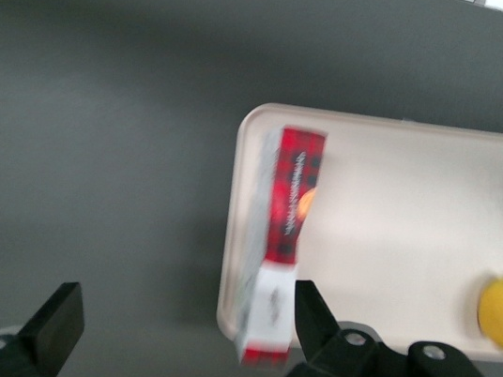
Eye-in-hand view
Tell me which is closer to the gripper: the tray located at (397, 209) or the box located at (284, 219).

The box

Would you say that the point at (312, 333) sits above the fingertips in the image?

No

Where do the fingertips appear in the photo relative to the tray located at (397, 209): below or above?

Below

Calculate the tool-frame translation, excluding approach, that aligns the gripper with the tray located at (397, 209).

23.3 cm right and 4.2 cm down

